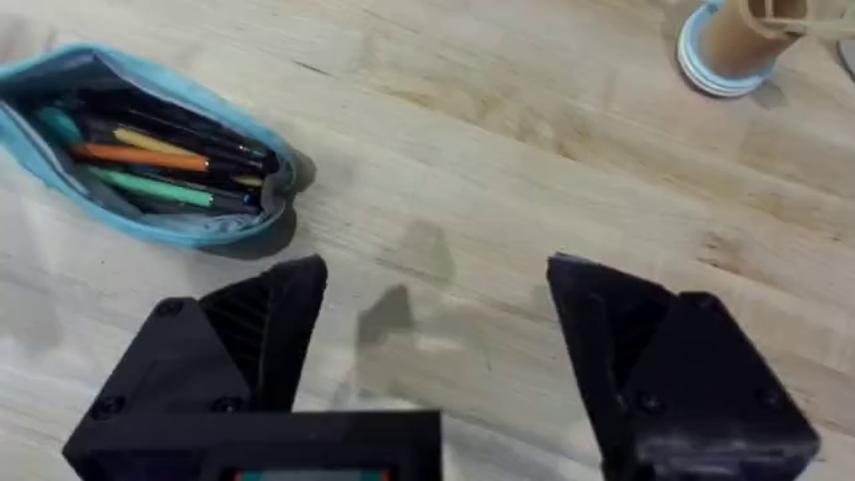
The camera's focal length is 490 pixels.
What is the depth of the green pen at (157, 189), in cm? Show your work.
True size ≈ 12.1 cm
Edges: (93, 174), (259, 213)
Apparent size = sqrt((259 - 93)^2 + (213 - 174)^2) = 171 px
Depth = focal length * true size / apparent size = 490 * 12.1 / 171 = 34.7 cm
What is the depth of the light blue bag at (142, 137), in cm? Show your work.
True size ≈ 10.3 cm
Edges: (101, 220), (174, 74)
Apparent size = sqrt((174 - 101)^2 + (220 - 74)^2) = 163 px
Depth = focal length * true size / apparent size = 490 * 10.3 / 163 = 31.0 cm
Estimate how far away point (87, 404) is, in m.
0.366
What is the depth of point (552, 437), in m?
0.371
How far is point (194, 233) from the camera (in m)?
0.313
